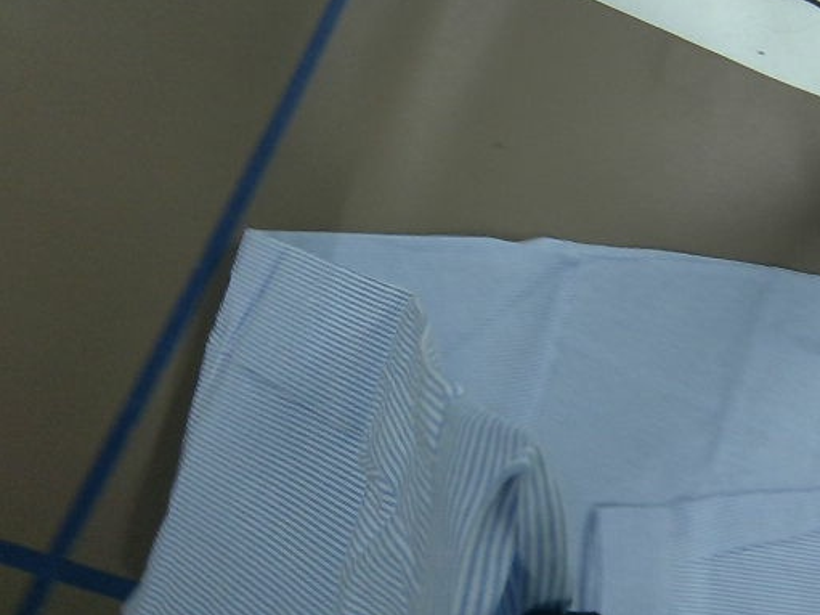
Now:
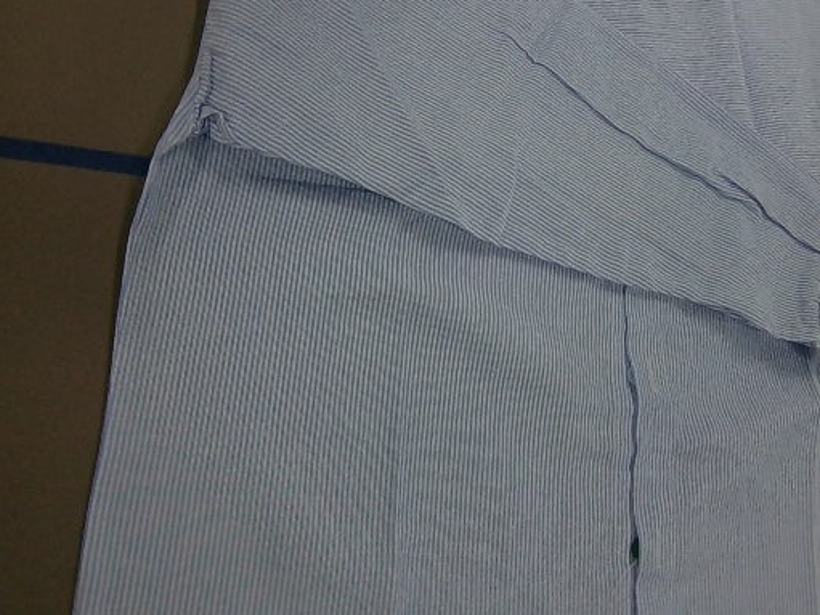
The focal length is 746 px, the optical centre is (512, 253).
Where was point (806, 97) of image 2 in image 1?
out of view
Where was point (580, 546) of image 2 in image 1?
out of view
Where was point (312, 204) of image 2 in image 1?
out of view
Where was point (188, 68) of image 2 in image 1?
hidden
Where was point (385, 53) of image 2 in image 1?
[640, 566]
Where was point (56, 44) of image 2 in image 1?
hidden
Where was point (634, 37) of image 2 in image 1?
out of view
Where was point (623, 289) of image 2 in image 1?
out of view
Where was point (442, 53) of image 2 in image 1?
[696, 570]
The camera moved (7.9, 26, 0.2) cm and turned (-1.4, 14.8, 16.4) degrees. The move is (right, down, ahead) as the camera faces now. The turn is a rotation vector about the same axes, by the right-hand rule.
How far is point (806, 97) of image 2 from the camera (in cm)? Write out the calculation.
In image 1: out of view, so can't triangulate
Depth ≈ 54.8 cm
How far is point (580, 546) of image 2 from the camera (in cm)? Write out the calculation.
In image 1: out of view, so can't triangulate
Depth ≈ 39.3 cm
